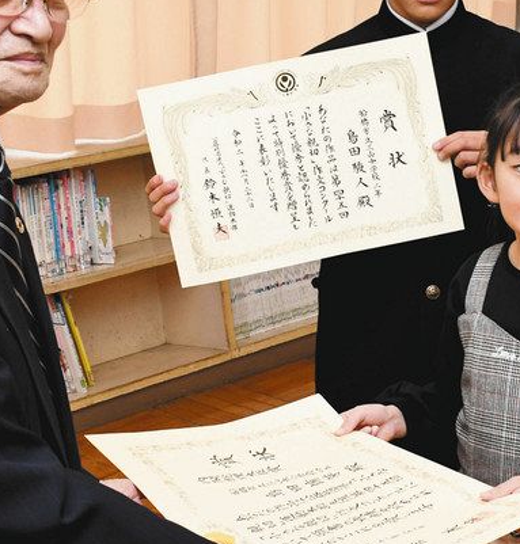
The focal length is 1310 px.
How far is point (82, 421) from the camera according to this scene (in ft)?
13.7

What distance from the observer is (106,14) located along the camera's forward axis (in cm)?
421

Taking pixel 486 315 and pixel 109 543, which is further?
pixel 486 315

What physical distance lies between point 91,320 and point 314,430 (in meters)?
2.81

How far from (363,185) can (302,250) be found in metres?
0.16

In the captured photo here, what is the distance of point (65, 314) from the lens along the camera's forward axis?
4139mm

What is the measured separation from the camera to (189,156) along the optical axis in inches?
85.9

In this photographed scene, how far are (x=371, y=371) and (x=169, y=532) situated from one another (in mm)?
990

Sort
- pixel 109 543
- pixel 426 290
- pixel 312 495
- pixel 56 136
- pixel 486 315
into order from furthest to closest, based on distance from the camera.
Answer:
1. pixel 56 136
2. pixel 426 290
3. pixel 486 315
4. pixel 312 495
5. pixel 109 543

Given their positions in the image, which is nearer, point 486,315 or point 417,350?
point 486,315

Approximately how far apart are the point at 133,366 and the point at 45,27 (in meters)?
3.10

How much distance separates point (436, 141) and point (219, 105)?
0.37 metres

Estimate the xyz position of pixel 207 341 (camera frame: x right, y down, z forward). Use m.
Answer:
(-0.18, 0.24, 4.51)

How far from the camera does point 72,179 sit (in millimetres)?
4113

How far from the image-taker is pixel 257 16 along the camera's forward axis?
15.2 feet

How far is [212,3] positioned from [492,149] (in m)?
2.83

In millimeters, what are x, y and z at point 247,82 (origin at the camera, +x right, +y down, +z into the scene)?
(-20, -318, 2192)

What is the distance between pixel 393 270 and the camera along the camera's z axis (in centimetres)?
221

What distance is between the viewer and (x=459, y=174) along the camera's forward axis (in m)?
2.21

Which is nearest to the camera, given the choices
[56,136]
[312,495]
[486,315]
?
[312,495]

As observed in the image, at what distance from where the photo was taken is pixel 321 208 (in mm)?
2214

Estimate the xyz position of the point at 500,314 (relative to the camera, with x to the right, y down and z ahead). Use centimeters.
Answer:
(33, 6, 179)
